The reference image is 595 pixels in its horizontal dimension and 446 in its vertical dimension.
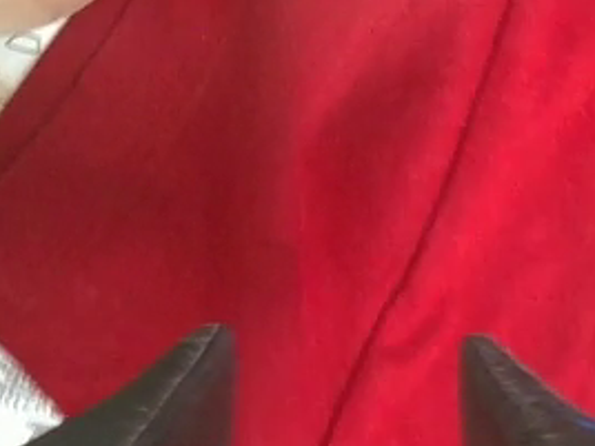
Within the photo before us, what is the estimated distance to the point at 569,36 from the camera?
0.217 meters

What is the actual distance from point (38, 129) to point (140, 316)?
0.048 metres

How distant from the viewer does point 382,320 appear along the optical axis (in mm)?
219

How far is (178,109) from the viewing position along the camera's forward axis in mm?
201

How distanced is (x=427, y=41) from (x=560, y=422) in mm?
128

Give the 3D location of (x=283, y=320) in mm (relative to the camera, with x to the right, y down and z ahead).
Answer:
(-3, 23, 209)

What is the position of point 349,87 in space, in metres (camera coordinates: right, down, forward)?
(0.012, -0.031, 0.203)

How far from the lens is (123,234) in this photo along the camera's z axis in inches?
8.03

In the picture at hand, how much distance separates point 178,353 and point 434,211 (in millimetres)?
104

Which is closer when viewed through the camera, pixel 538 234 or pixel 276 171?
pixel 276 171

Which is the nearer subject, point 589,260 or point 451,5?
point 451,5

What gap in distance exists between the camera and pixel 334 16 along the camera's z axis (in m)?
0.197

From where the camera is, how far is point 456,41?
21.0cm

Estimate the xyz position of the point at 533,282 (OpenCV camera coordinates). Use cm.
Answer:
(6.3, 1.6, 22.7)

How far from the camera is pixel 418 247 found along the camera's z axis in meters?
0.219

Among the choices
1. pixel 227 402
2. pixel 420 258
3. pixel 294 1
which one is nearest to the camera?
pixel 227 402

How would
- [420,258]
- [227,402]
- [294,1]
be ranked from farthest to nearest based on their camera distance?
[420,258] → [294,1] → [227,402]

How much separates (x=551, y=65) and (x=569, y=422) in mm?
136

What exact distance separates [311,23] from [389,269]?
2.47 inches

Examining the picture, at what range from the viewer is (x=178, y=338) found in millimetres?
209

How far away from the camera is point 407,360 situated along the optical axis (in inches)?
8.76

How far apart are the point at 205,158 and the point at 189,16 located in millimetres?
32
